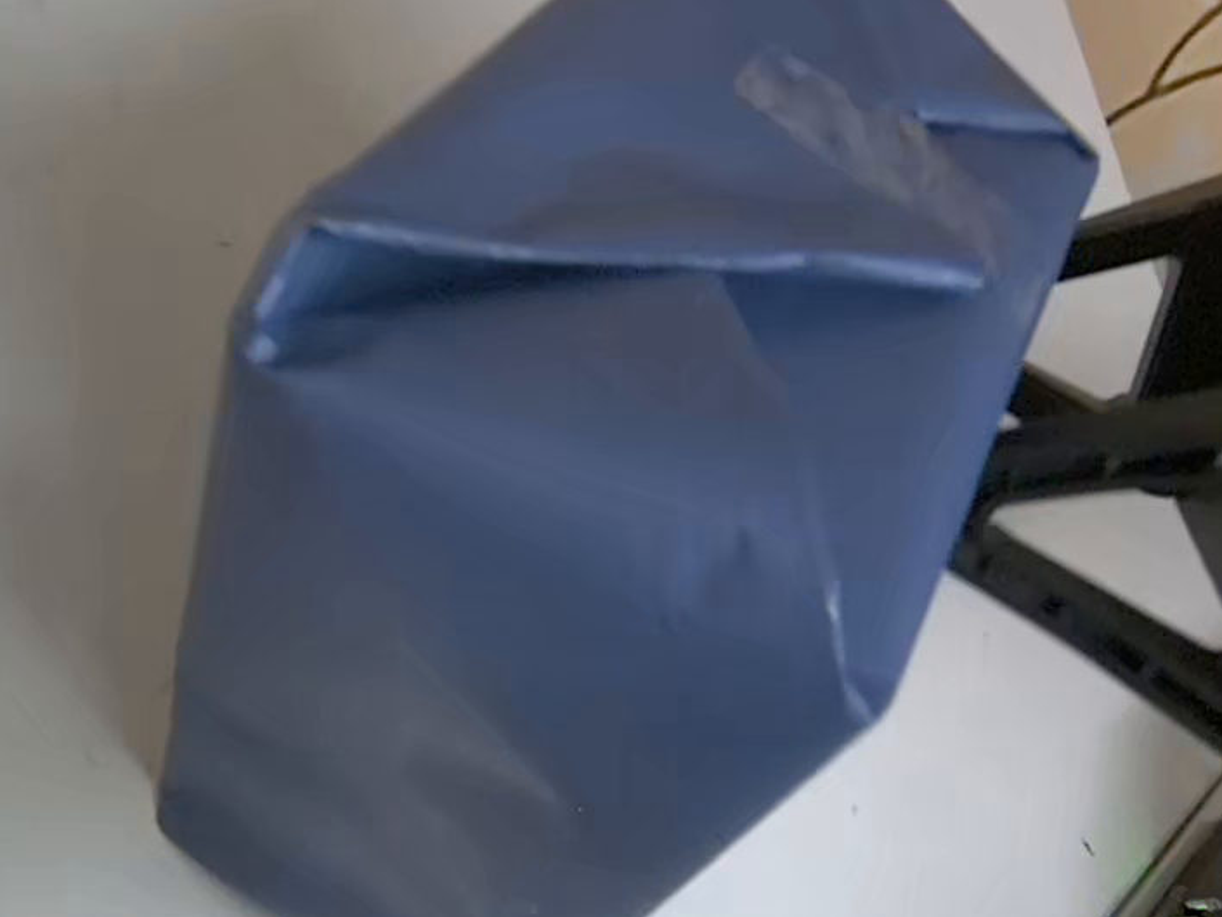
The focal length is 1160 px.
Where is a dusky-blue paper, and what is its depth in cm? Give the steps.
Location: (628, 344)
Opposite edges: (350, 167), (845, 743)
Size in pixels = sqrt((845 - 350)^2 + (743 - 167)^2) = 759 px
Physical size: about 7.4 cm
Distance = focal length * physical size / size in pixels = 1160 * 7.4 / 759 = 11.3 cm
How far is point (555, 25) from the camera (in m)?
0.141
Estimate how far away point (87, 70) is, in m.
0.236
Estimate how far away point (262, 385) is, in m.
0.117
